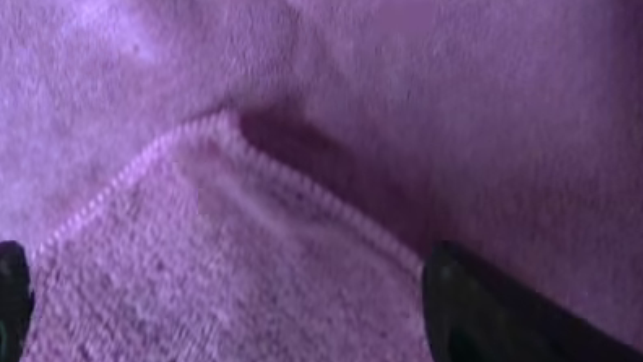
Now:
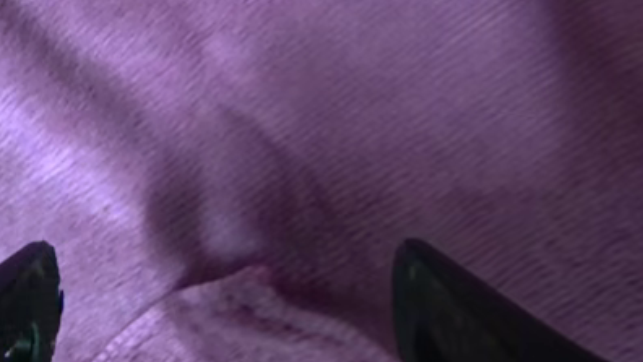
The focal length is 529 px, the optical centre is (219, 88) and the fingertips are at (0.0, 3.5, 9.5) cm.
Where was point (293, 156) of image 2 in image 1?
[305, 14]
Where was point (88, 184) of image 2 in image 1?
[122, 26]
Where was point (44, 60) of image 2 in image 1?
out of view
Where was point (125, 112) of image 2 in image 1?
out of view
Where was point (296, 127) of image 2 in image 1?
out of view
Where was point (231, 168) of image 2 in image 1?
[248, 18]
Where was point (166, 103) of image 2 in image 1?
out of view
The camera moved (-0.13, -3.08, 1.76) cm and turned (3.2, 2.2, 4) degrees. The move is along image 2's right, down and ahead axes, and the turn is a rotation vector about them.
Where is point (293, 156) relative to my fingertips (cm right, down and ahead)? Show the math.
In image 1: (305, 14)
Lens distortion: small
With the camera's turn undone = (305, 14) rotated by (-3.2, -2.2, -4) degrees = (280, 39)
Disparity in y = 39 - 156 = -117 px
Pixels from centre = 39 - 88 = -49 px
Depth = (focal length × move down - pixels from centre × move ahead) / disparity = (529 × (-3.08) - (-49) × 1.76) / (-117) = (-1629.32 - (-86.24)) / (-117) = -1543.08 / (-117) = 13.2 cm
Right of the camera = (x - centre x) × depth / focal length = (293 - 219) × 13.2 / 529 = 1.8 cm
Down from the camera = (y - centre y) × depth / focal length = (156 - 88) × 13.2 / 529 = 1.7 cm
From the fingertips = (right, down, depth) - fingertips = (1.8, 1.7, 13.2) - (0.0, 3.5, 9.5) = (1.8, -1.8, 3.7) cm
Is that point where the fingertips would close? no
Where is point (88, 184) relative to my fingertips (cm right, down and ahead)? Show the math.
In image 1: (122, 26)
Lens distortion: small
With the camera's turn undone = (122, 26) rotated by (-3.2, -2.2, -4) degrees = (98, 63)
Disparity in y = 63 - 184 = -121 px
Pixels from centre = 63 - 88 = -25 px
Depth = (focal length × move down - pixels from centre × move ahead) / disparity = (529 × (-3.08) - (-25) × 1.76) / (-121) = (-1629.32 - (-44)) / (-121) = -1585.32 / (-121) = 13.1 cm
Right of the camera = (x - centre x) × depth / focal length = (88 - 219) × 13.1 / 529 = -3.2 cm
Down from the camera = (y - centre y) × depth / focal length = (184 - 88) × 13.1 / 529 = 2.4 cm
From the fingertips = (right, down, depth) - fingertips = (-3.2, 2.4, 13.1) - (0.0, 3.5, 9.5) = (-3.2, -1.1, 3.6) cm
Is that point where the fingertips would close? no
